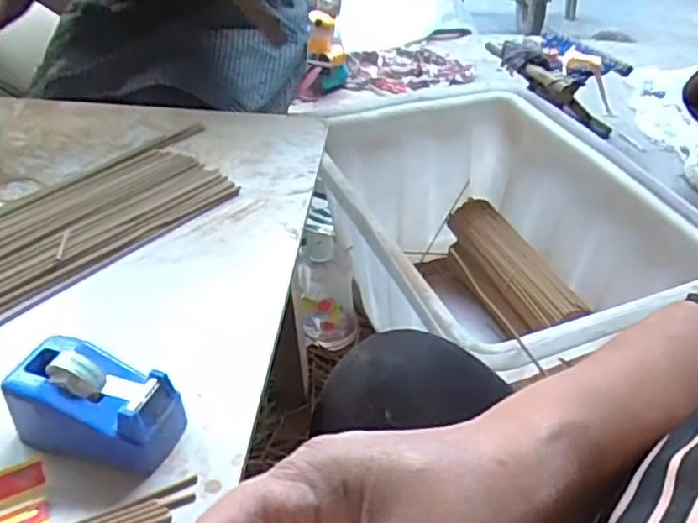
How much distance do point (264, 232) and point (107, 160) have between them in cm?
21.0

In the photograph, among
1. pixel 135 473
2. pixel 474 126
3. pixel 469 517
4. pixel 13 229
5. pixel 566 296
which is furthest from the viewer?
pixel 474 126

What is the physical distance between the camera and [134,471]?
1.421 feet

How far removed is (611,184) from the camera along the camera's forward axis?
3.265 ft

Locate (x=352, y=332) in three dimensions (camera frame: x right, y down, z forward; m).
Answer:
(0.007, 0.115, 1.088)

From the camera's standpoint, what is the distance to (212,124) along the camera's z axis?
80.2 centimetres

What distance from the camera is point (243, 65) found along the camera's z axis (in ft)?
3.212

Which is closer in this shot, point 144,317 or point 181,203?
point 144,317

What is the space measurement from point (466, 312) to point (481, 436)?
921 millimetres

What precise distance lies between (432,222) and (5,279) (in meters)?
0.756

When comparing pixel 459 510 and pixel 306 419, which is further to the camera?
pixel 306 419

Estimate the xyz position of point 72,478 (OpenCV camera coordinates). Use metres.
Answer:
(-0.168, 0.133, 0.431)

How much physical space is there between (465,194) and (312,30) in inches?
29.96

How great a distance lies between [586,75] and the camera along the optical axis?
147.5 cm

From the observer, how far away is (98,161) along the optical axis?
717mm

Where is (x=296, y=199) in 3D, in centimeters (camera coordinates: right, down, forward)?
(-5.1, -6.2, 66.8)

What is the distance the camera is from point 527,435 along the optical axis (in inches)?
9.03

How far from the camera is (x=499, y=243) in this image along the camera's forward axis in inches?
43.27

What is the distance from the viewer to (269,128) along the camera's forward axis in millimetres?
776

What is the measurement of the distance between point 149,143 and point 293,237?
0.840 feet

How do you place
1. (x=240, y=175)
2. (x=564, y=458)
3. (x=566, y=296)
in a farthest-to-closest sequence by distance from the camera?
(x=566, y=296), (x=240, y=175), (x=564, y=458)

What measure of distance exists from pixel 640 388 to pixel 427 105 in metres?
0.874
